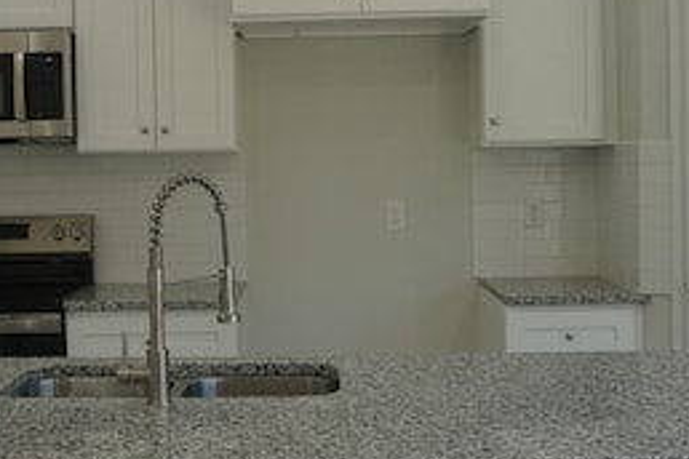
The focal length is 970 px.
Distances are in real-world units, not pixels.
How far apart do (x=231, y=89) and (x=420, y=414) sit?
206 centimetres

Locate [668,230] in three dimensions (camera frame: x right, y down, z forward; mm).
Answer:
(1087, 1, 3387)

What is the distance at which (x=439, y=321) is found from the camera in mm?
4001

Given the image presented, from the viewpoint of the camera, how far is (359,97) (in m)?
3.91

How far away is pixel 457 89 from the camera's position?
391 cm

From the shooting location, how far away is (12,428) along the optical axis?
5.39ft

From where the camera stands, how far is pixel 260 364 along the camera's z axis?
2.18 meters

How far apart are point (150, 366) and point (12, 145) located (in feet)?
7.17

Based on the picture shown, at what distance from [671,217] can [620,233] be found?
10.4 inches

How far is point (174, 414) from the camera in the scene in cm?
175

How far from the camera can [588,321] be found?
342 cm

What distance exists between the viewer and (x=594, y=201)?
394cm

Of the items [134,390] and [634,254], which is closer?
[134,390]

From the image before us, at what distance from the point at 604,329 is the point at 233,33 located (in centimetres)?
168

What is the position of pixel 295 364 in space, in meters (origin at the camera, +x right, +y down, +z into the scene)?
(-0.11, 0.30, 2.19)

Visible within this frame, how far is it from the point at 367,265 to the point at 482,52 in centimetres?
98

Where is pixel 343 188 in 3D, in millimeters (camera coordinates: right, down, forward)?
(-11, -170, 3955)

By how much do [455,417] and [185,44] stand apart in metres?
2.20

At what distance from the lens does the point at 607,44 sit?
3.58 m

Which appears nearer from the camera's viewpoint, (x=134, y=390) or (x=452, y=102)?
(x=134, y=390)
